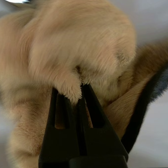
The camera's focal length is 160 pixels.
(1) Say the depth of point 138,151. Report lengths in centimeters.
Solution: 19.3
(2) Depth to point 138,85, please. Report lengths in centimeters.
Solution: 13.8
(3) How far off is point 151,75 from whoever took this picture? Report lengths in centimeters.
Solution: 14.1
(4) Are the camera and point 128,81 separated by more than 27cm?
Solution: No
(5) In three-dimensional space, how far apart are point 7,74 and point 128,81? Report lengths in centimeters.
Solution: 9.9
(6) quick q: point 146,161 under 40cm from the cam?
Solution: Yes
